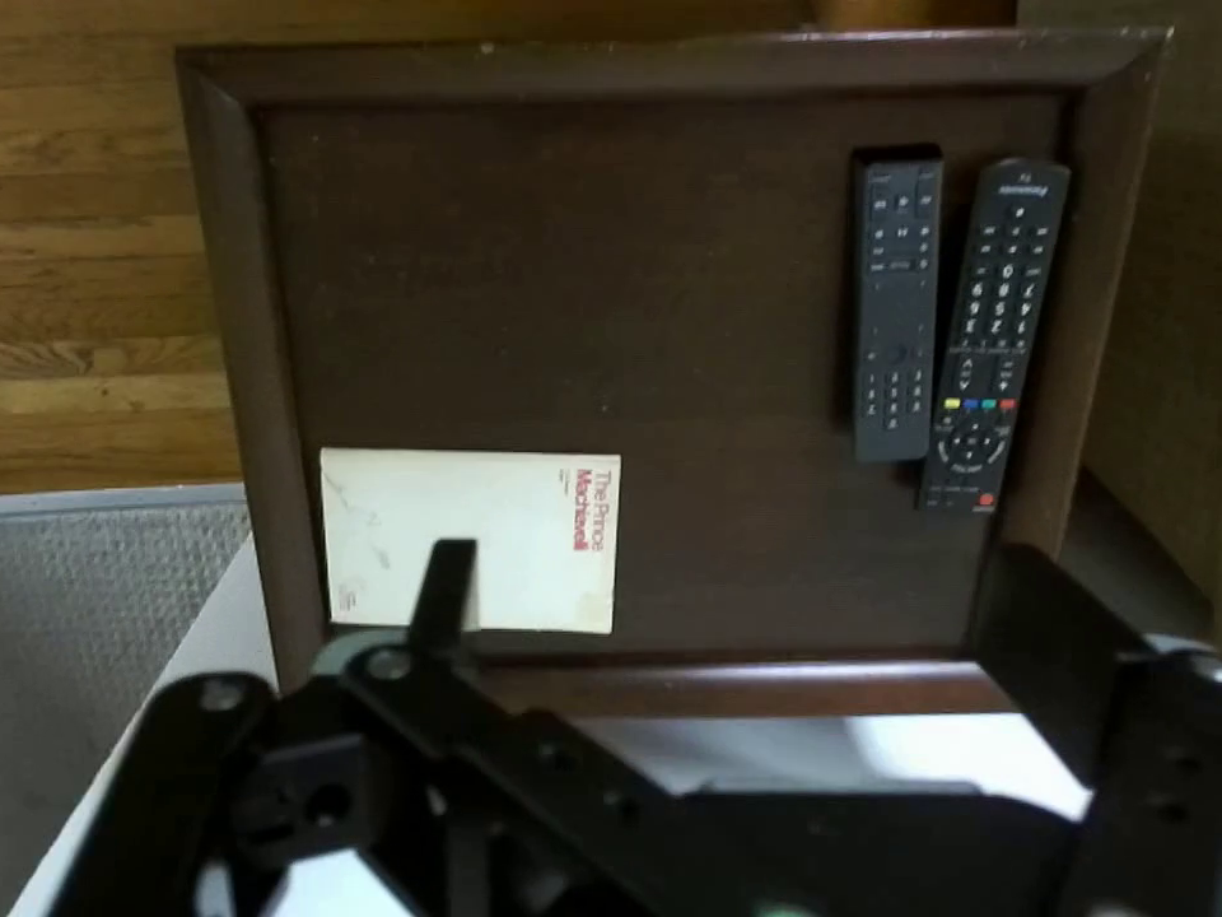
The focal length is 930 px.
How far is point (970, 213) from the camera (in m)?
0.508
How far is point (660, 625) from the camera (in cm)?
63.9
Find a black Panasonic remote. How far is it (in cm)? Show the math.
Pixel: (1020, 199)
Edge pixels: (956, 510), (1028, 160)
Size in pixels = √((1028 - 956)² + (510 - 160)²) = 357 px
True size ≈ 20.4 cm
Distance from the camera = focal length × true size / size in pixels = 930 × 20.4 / 357 = 53.1 cm
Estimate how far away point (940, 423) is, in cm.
55.2
